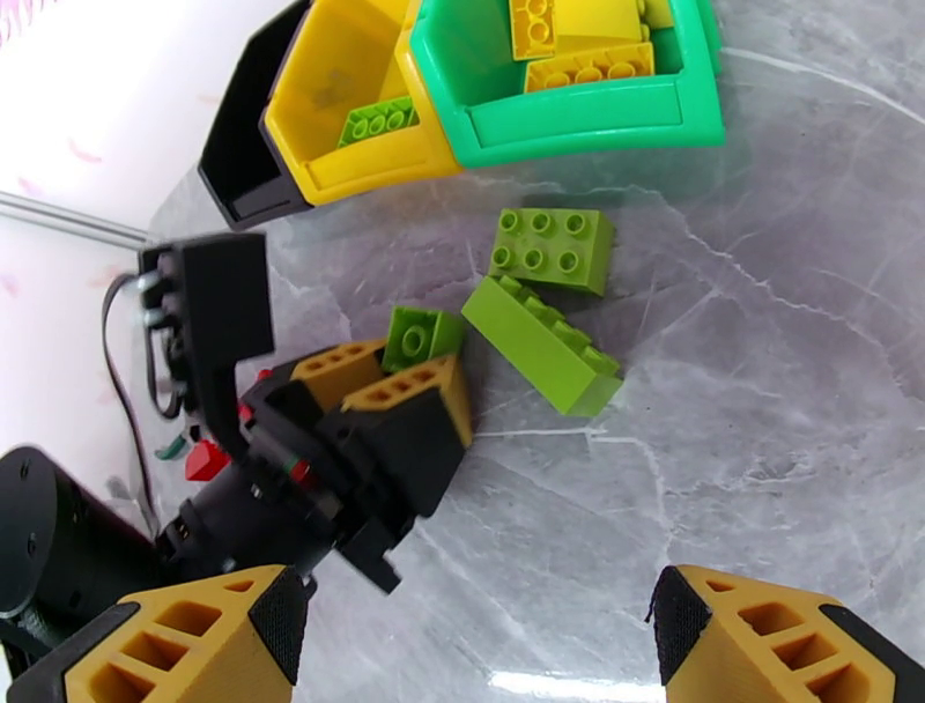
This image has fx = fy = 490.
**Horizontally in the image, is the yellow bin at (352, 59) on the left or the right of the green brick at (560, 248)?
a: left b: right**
a

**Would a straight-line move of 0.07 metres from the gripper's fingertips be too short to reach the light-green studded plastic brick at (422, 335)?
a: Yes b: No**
a

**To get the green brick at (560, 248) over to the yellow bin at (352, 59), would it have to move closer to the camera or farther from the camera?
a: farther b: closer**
a

